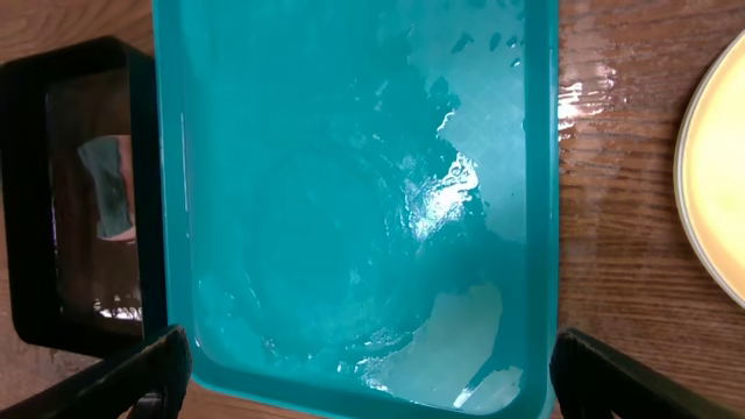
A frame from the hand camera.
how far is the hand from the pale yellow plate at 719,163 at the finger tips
20.8 centimetres

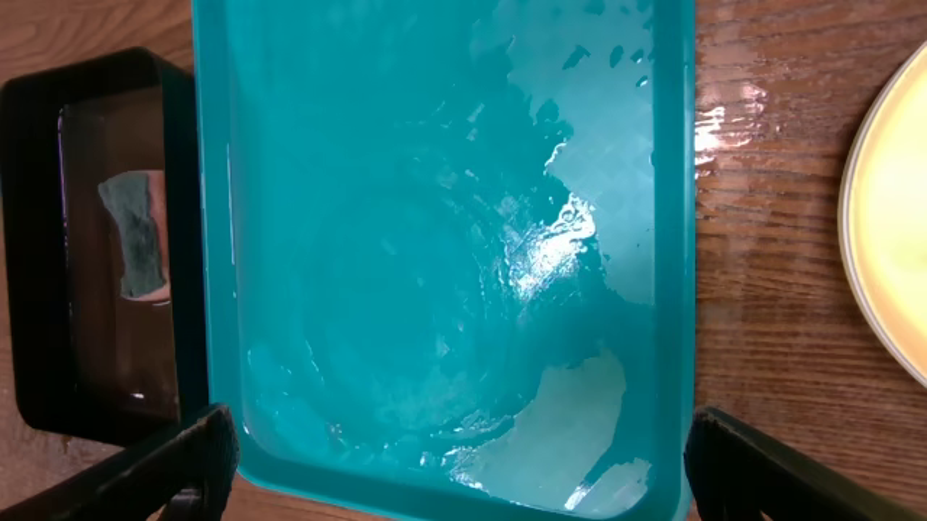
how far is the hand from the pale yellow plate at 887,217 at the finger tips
20.6 centimetres

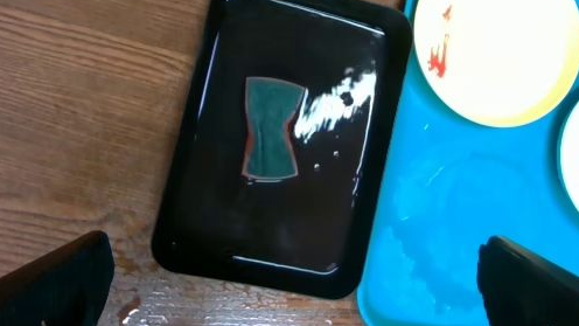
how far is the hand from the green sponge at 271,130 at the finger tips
27.6 centimetres

